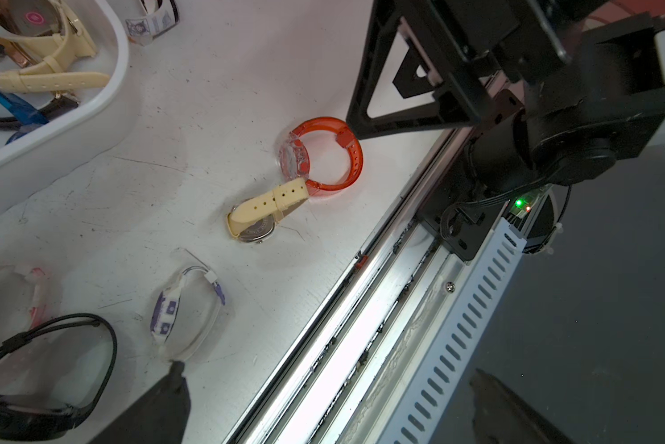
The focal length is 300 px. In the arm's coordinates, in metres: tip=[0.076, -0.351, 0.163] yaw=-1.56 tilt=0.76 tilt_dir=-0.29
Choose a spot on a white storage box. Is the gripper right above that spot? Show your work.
White storage box: at (34, 169)
Spot straight below the gripper: (272, 340)
Gap right in the image ≈ -0.155 m
Gap up in the image ≈ 0.102 m
Image right, in the arm's axes = (cos(yaw), sin(yaw)) = (cos(-1.56), sin(-1.56)) = (0.011, -1.000)
Image up, in the arm's axes = (-sin(yaw), cos(yaw)) = (1.000, 0.011)
Move = gap right × image right + gap up × image up = -0.155 × (0.011, -1.000) + 0.102 × (1.000, 0.011) = (0.100, 0.156) m
Goal = tip + move = (0.076, -0.351) + (0.100, 0.156) = (0.176, -0.195) m
Length of the move = √(0.100² + 0.156²) = 0.185 m
Lined up (within 0.02 m)? 0.185 ≥ 0.02, so no
